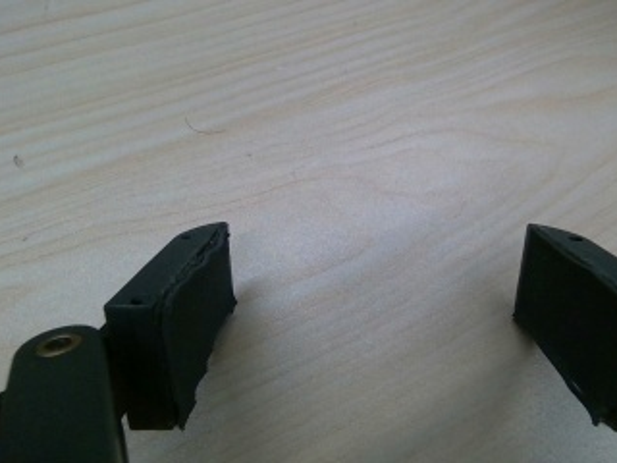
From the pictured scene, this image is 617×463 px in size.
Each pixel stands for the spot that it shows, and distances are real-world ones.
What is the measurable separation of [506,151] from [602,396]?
80 millimetres

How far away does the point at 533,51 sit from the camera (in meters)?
0.145

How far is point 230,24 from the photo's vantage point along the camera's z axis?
0.161 meters

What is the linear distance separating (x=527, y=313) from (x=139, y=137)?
121 millimetres

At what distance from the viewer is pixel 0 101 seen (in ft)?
0.481

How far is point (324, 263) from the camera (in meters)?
0.110

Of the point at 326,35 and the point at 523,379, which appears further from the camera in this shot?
the point at 326,35

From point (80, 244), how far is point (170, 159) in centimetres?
3.5

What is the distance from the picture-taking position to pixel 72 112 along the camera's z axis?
142mm

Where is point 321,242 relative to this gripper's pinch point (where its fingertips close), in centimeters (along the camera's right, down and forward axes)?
(-1.5, -0.5, 0.0)

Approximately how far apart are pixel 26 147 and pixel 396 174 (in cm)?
11.4

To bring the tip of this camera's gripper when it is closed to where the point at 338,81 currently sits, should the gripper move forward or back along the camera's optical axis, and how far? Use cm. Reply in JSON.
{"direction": "forward", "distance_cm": 3.0}

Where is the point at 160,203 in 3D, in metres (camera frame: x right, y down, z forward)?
(-0.042, -0.008, 0.122)

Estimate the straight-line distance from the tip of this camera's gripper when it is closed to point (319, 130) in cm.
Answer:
4.6

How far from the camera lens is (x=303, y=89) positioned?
0.464 feet

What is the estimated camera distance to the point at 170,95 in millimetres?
144

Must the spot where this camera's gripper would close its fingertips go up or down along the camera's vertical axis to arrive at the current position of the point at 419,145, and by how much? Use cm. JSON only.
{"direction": "up", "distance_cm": 3.4}

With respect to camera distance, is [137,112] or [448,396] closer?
[448,396]

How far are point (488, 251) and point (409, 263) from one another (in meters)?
0.022

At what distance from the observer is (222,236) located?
92mm

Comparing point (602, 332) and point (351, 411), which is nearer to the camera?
point (602, 332)

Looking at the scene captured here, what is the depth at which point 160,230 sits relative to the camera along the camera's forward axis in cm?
11.8

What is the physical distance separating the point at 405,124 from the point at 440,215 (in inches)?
1.36

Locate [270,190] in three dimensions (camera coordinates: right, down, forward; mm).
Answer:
(-11, -12, 122)

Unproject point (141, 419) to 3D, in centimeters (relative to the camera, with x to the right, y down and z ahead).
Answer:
(-2.7, 3.1, 7.1)

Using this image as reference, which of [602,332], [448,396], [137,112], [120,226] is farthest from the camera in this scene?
[137,112]

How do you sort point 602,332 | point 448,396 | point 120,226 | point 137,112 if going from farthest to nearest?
point 137,112 > point 120,226 > point 448,396 > point 602,332
